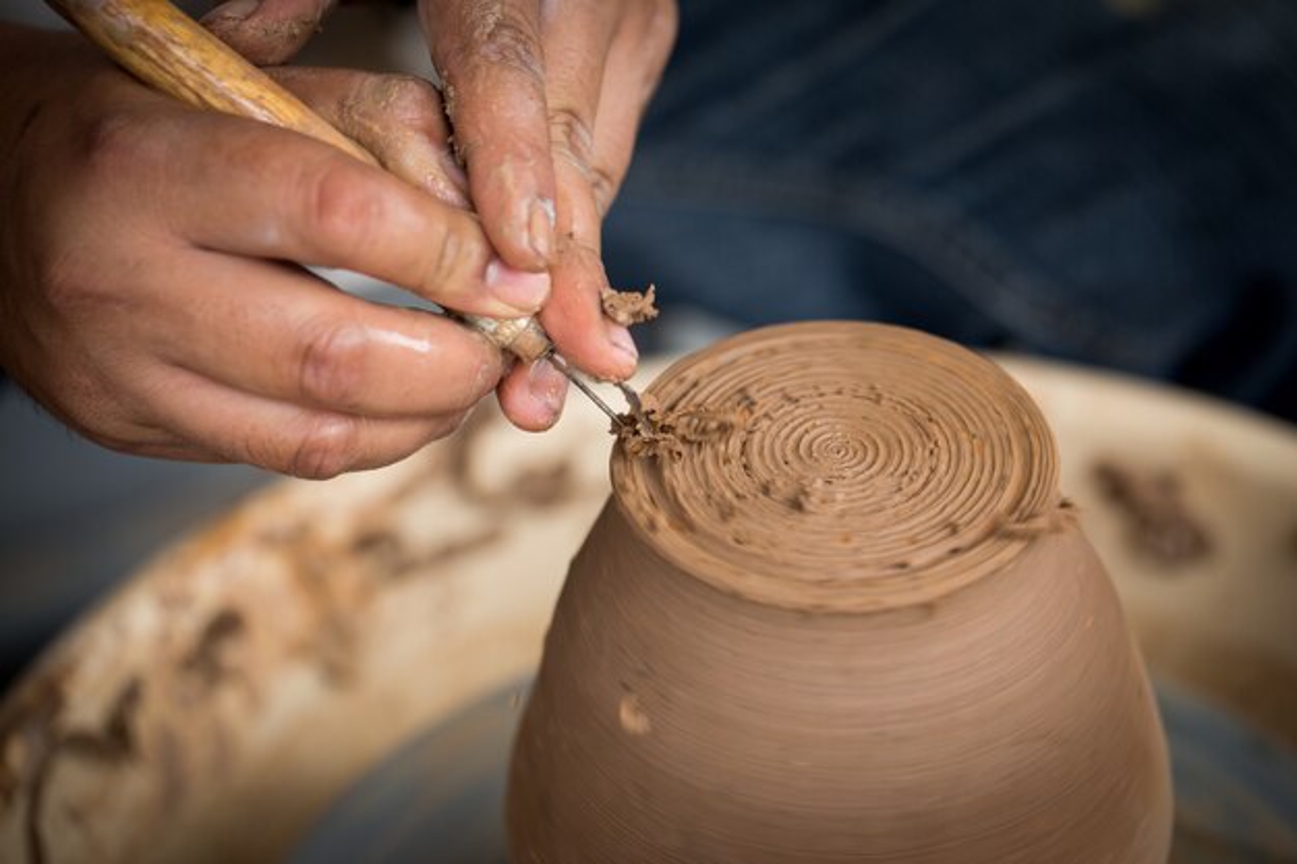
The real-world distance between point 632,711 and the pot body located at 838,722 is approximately 0.04 meters.
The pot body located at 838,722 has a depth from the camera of 0.39 meters.
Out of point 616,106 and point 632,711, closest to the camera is point 632,711.
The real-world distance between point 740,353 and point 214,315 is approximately 0.11 meters.
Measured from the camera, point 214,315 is 0.40 meters away.
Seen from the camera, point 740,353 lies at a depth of 0.44 meters.
